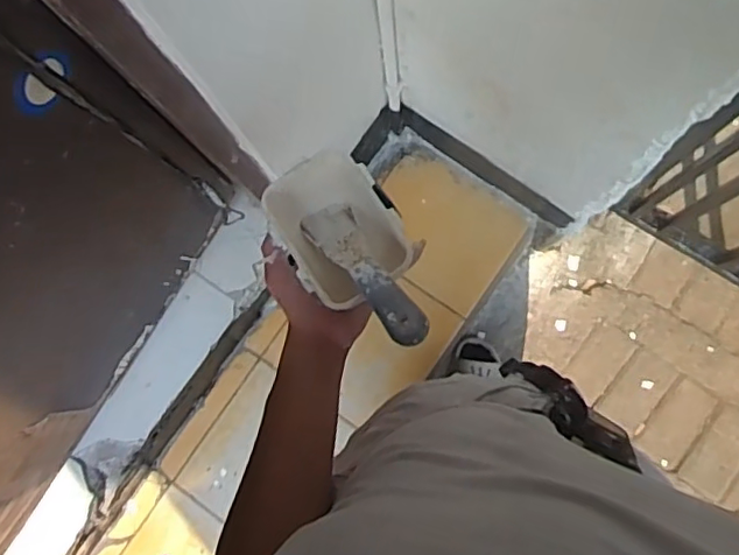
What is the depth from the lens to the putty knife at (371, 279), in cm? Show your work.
Edge pixels: (318, 211), (425, 337)
Physical size across the line of sight ≈ 14.9 cm
Size in the image = sqrt((425 - 318)^2 + (337 - 211)^2) = 165 px
Focal length ≈ 670 px
Depth = focal length * physical size / size in the image = 670 * 14.9 / 165 = 60.5 cm
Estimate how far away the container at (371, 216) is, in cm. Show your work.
Edge pixels: (282, 174), (363, 300)
Physical size across the line of sight ≈ 14.0 cm
Size in the image = sqrt((363 - 282)^2 + (300 - 174)^2) = 150 px
Depth = focal length * physical size / size in the image = 670 * 14.0 / 150 = 62.5 cm
